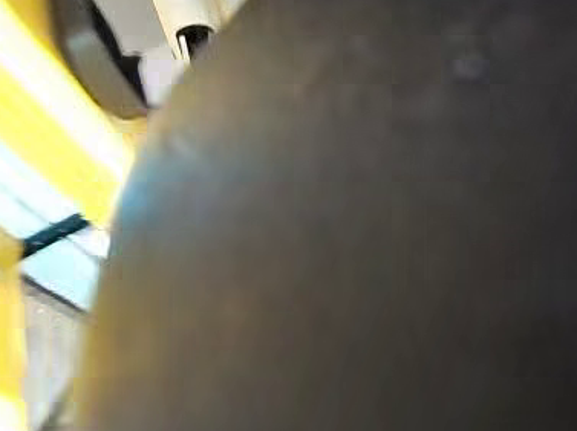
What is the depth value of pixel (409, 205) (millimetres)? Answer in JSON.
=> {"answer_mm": 44}
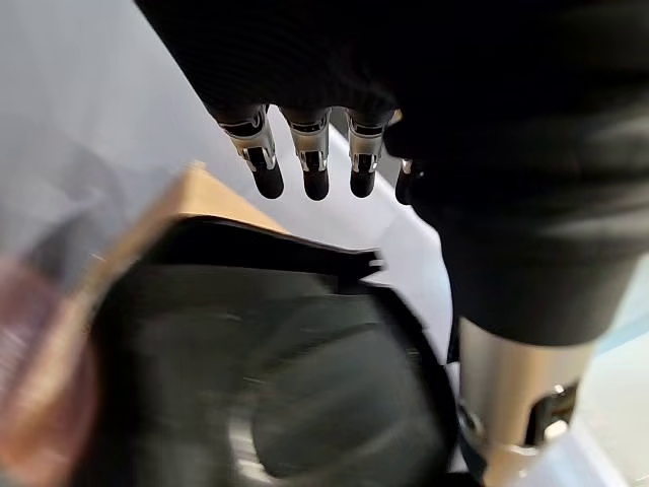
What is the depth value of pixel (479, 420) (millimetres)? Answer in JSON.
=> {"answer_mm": 78}
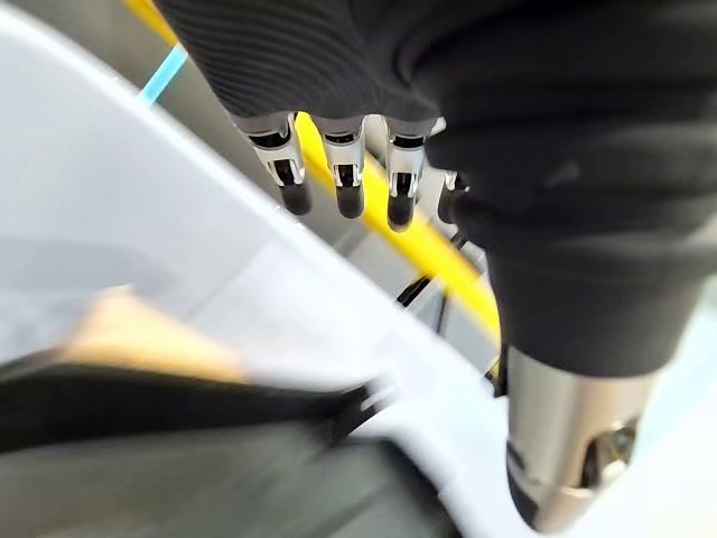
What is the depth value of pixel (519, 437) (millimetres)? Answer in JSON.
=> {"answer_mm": 75}
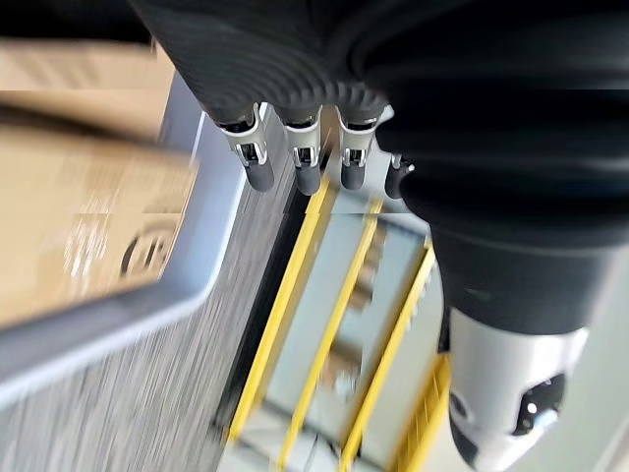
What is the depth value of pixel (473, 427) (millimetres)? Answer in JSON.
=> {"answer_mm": 72}
